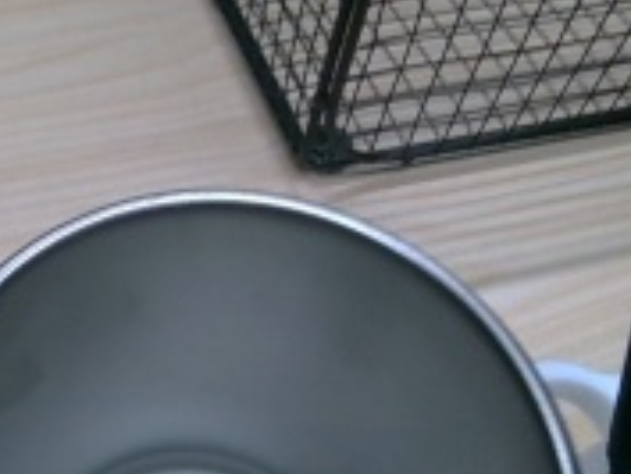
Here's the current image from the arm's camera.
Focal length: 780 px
Say the depth of the spot at pixel x=126, y=12. Measure in centimetres.
Answer: Close to 30.4 centimeters.
How distant is the spot at pixel x=126, y=12 from the spot at pixel x=582, y=233? Measure in centimetres.
Answer: roughly 18.5 centimeters
need distance the spot at pixel x=554, y=315 to the spot at pixel x=575, y=340
Measure in centimetres.
Answer: Roughly 0.9 centimeters.
Give me the range from the camera to the spot at pixel x=440, y=162. Measure in centimetres.
Answer: About 27.9 centimeters.
Who is nearer to the camera, the spot at pixel x=582, y=233 or the spot at pixel x=190, y=472?
Answer: The spot at pixel x=190, y=472 is the nearer one.
How far back from the lens is the spot at pixel x=311, y=183? Measure in centimetres.
Answer: Looks like 26.2 centimeters.
What depth does the camera see the spot at pixel x=575, y=340 at? Measure in centimetres.
Answer: 24.1 centimeters or so.
The spot at pixel x=554, y=315 is how far from the camera? Measure in centimetres.
Answer: It's roughly 24.6 centimeters from the lens.
